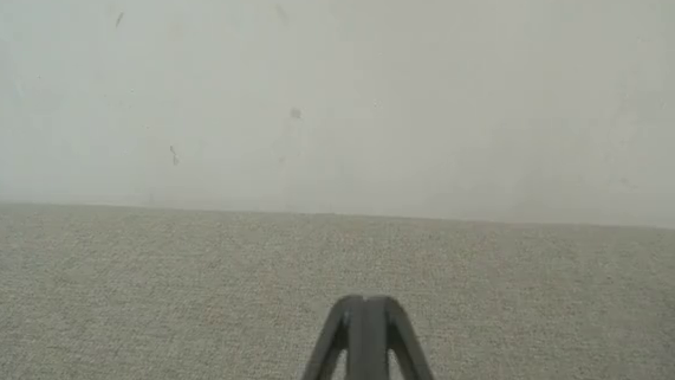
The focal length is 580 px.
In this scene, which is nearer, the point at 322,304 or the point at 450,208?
the point at 322,304

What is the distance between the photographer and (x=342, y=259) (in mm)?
365

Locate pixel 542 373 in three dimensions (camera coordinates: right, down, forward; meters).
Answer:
(0.097, 0.087, 0.267)

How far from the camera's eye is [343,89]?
0.527 m

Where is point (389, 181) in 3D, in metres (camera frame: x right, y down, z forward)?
(0.050, -0.007, 0.561)

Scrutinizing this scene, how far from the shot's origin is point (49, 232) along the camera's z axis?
0.397 meters

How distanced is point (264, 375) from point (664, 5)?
16.95 inches

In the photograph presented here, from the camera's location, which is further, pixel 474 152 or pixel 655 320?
pixel 474 152

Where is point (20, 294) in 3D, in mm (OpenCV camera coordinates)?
(-173, 57, 322)

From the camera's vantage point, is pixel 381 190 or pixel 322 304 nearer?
pixel 322 304

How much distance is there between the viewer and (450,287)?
0.338 metres

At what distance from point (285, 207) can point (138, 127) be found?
0.510ft

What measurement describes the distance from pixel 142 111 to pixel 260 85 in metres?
0.116

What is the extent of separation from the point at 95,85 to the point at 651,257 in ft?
1.594

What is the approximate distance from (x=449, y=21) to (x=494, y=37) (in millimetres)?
40

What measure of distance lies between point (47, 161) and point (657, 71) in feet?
1.872

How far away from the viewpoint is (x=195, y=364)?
268 millimetres

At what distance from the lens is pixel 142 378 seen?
0.848 ft

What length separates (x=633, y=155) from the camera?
0.524 meters

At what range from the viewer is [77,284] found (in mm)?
332

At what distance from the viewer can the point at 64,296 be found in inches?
12.60
